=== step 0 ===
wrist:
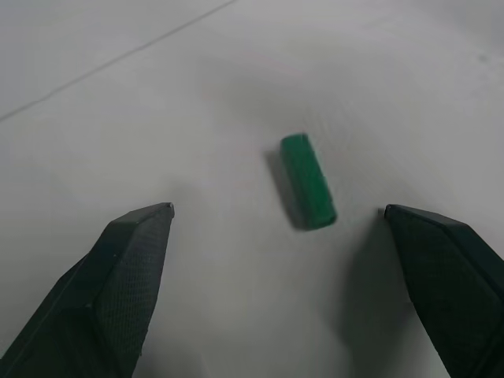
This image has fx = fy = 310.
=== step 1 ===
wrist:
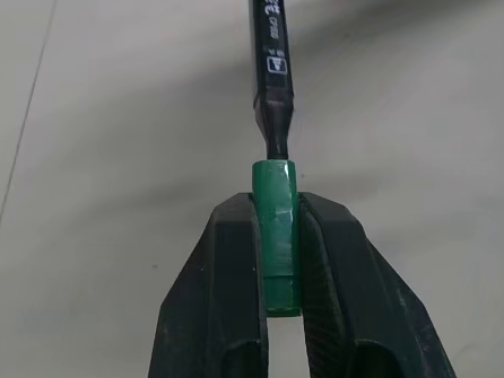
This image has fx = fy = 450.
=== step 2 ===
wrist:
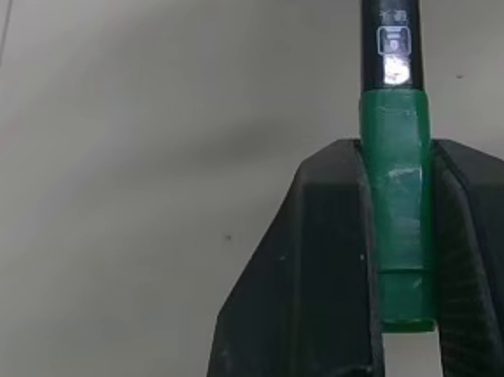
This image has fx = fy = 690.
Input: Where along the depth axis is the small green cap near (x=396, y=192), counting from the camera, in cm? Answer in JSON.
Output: {"estimate_cm": 9.1}
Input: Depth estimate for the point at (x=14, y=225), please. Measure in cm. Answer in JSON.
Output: {"estimate_cm": 27.2}
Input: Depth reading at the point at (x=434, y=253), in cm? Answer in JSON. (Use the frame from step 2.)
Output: {"estimate_cm": 8.8}
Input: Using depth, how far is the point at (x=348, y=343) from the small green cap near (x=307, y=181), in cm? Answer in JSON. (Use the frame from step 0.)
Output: {"estimate_cm": 4.6}
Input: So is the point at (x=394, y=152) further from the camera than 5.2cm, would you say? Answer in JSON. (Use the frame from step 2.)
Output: {"estimate": true}
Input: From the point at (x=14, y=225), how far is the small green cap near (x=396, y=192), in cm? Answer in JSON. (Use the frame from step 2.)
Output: {"estimate_cm": 21.0}
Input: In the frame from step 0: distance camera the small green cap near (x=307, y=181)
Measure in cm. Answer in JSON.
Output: {"estimate_cm": 9.7}
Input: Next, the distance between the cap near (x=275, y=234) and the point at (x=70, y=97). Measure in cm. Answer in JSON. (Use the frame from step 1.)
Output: {"estimate_cm": 26.2}
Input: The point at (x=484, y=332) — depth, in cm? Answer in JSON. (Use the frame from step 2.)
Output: {"estimate_cm": 6.5}
